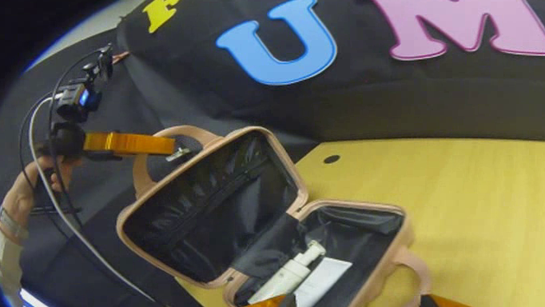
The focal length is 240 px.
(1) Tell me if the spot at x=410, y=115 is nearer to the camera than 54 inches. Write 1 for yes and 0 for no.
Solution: 1
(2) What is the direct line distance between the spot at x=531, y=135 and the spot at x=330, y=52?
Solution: 22.1 inches
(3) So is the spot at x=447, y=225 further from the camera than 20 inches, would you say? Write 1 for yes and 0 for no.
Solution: 0
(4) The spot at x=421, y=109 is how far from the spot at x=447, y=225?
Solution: 14.1 inches
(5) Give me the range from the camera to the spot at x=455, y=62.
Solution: 14.8 inches
